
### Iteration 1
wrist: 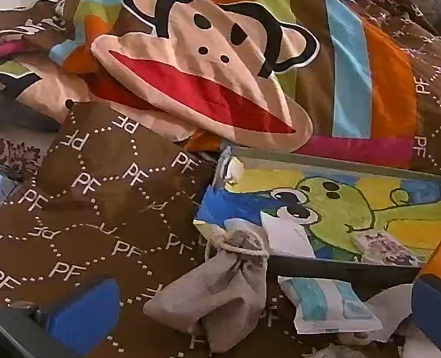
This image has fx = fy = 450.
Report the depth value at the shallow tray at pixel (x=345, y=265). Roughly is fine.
Roughly 18 inches.
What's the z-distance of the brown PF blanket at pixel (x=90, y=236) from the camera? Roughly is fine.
Maybe 19 inches.
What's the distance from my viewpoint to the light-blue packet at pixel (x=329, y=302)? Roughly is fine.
14 inches or so.
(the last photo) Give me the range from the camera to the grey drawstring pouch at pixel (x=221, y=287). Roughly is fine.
It's about 15 inches away.
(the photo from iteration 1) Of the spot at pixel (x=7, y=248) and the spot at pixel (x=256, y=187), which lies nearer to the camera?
It's the spot at pixel (x=7, y=248).

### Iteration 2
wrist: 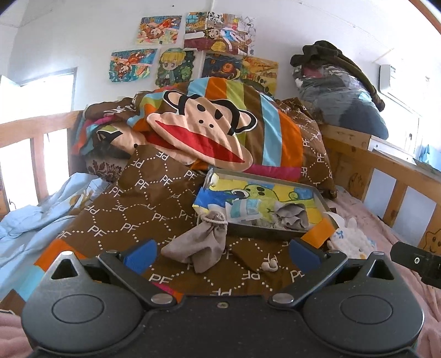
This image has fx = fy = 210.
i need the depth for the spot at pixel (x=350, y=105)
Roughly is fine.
Close to 35 inches.
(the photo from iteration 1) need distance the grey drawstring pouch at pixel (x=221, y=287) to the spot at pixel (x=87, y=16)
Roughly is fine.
About 19 inches, straight-line.

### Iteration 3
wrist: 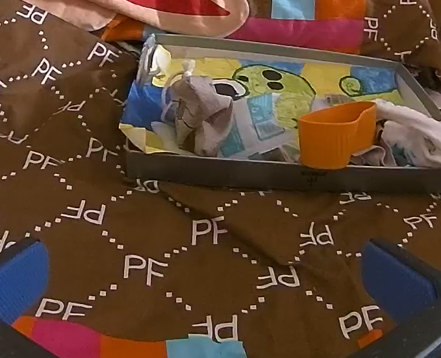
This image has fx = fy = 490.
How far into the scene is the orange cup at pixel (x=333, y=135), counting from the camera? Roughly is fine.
About 16 inches.
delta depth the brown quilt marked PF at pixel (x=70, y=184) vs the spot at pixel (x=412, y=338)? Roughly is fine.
The brown quilt marked PF at pixel (x=70, y=184) sits 13 inches further back.
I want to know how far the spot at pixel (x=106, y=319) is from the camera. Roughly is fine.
Somewhere near 11 inches.
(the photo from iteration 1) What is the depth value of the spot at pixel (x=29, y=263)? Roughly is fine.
16 inches.
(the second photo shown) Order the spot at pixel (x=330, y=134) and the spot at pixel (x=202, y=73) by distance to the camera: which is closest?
The spot at pixel (x=330, y=134).
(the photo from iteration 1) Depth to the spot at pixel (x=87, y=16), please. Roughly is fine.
Estimated at 26 inches.
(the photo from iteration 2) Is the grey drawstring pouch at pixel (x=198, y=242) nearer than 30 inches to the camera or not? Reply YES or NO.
YES
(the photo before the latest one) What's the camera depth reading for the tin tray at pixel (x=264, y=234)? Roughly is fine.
Its depth is about 17 inches.
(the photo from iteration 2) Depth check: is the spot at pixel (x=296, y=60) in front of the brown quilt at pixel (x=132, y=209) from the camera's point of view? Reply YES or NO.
NO
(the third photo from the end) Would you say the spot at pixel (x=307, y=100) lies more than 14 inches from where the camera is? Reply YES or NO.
YES
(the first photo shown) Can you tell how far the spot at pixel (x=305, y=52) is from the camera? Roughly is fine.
Estimated at 28 inches.
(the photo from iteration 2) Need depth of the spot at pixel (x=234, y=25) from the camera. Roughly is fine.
I'd estimate 43 inches.
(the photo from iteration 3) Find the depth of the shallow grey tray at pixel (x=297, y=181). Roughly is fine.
Depth: 17 inches.
